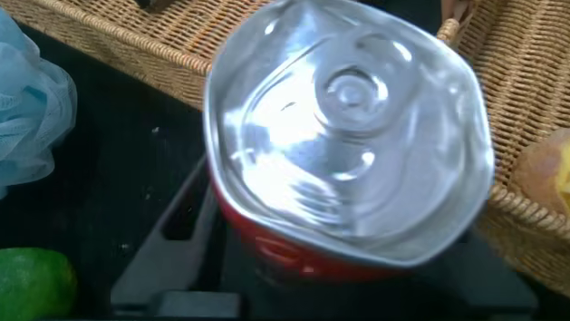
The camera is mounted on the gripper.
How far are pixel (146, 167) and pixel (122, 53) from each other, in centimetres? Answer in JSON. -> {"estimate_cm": 9.2}
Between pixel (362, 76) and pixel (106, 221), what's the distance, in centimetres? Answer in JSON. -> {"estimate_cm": 20.8}
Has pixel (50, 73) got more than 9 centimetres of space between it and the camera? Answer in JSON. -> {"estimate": true}
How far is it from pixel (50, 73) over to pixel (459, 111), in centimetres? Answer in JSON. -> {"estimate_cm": 26.7}
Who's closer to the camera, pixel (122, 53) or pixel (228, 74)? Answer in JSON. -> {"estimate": "pixel (228, 74)"}
